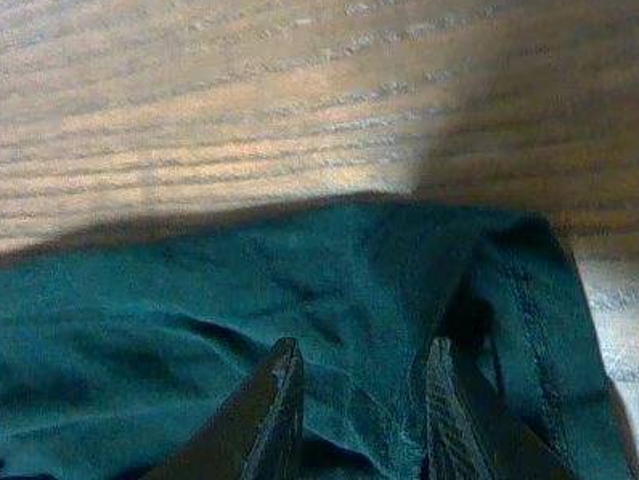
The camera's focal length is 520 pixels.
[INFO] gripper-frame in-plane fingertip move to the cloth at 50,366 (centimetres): left: 10.8, down: 5.8
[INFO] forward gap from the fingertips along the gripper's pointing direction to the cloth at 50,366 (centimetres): 6.3
